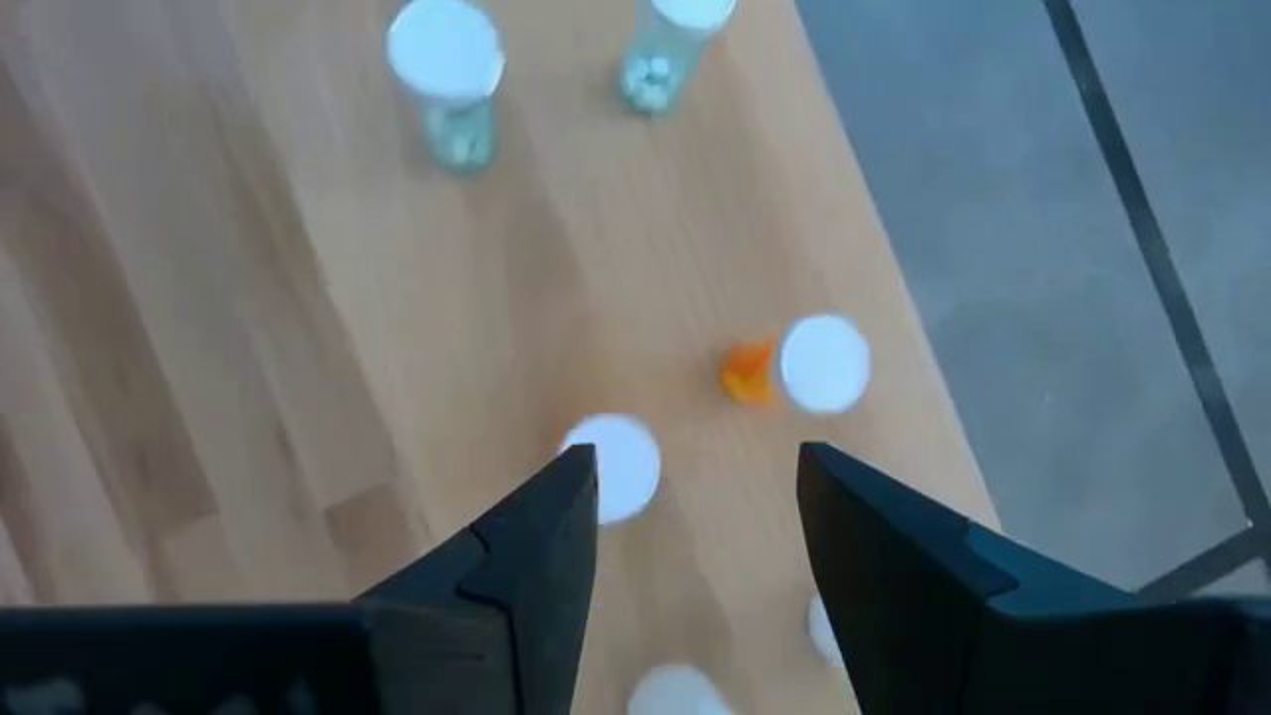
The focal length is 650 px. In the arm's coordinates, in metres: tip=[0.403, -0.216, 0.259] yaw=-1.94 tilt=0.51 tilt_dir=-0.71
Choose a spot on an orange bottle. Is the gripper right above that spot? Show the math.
Orange bottle: at (753, 372)
Going straight down, the gripper lands at: (649, 455)
Offset right in the picture ≈ 0.043 m
Offset up in the picture ≈ 0.026 m
Picture right, in the arm's axes = (cos(yaw), sin(yaw)) = (cos(-1.94), sin(-1.94)) = (-0.361, -0.933)
Picture up, in the arm's axes = (-sin(yaw), cos(yaw)) = (0.933, -0.361)
Move = offset right · picture right + offset up · picture up = 0.043 · (-0.361, -0.933) + 0.026 · (0.933, -0.361) = (0.009, -0.050) m
Goal = tip + move = (0.403, -0.216) + (0.009, -0.050) = (0.412, -0.266) m
Length of the move = √(0.009² + (-0.050)²) = 0.051 m
Lined up (within 0.02 m)? 0.051 ≥ 0.02, so no
